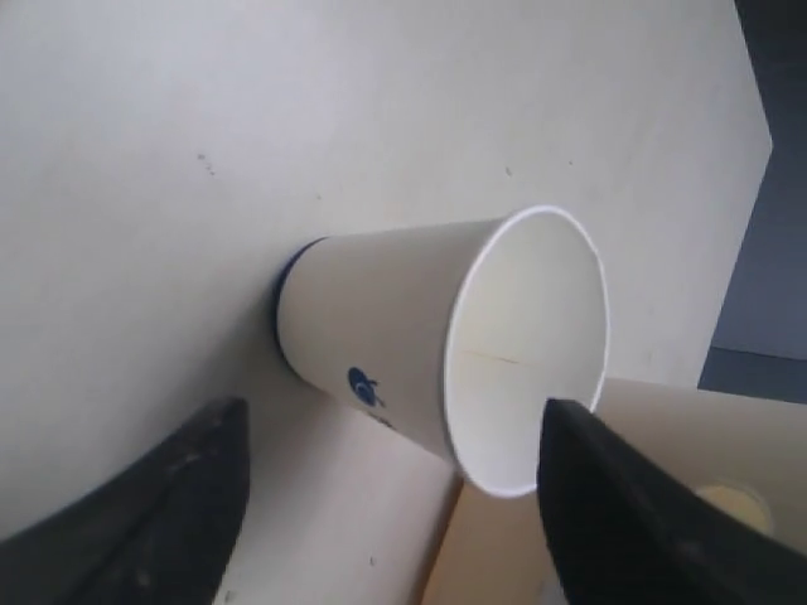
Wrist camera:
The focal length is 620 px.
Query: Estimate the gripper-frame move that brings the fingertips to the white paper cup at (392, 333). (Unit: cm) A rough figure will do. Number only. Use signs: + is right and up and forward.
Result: (0, 0, 4)
